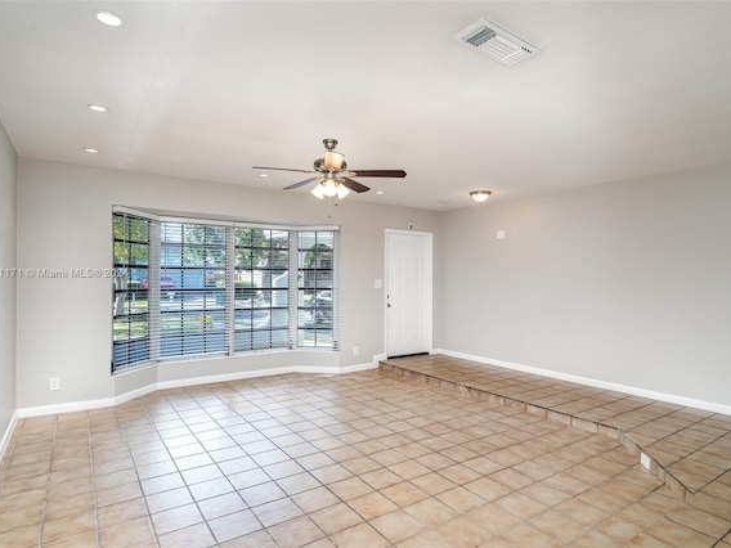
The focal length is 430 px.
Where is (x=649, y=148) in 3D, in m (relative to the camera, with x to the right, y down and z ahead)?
(2.60, -1.15, 3.85)

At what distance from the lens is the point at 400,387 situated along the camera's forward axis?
5678 millimetres

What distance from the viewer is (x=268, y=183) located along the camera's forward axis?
18.0ft

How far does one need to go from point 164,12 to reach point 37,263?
3.67 meters

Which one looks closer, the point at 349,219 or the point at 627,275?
the point at 627,275

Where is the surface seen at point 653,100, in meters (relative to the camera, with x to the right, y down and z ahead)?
(1.94, -1.17, 2.84)

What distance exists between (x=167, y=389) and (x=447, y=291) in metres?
4.57

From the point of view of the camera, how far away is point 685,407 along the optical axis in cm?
453

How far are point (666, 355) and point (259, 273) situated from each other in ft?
17.1

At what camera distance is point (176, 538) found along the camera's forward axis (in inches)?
94.9

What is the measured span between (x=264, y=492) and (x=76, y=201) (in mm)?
3764

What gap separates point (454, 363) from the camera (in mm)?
6748

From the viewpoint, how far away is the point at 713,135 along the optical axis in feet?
11.5

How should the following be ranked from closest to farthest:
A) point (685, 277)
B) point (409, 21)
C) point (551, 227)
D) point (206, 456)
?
1. point (409, 21)
2. point (206, 456)
3. point (685, 277)
4. point (551, 227)

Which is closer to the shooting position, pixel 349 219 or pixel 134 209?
pixel 134 209

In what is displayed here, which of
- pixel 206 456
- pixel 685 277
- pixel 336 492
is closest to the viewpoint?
pixel 336 492

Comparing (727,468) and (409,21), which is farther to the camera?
(727,468)

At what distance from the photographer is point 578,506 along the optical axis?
108 inches

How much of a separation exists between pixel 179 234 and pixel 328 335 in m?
2.50

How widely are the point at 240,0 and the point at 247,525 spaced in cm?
276

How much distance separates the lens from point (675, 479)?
9.59ft

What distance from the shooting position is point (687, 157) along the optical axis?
4119 mm

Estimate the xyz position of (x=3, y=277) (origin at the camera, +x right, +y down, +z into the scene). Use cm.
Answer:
(-296, 3, 357)
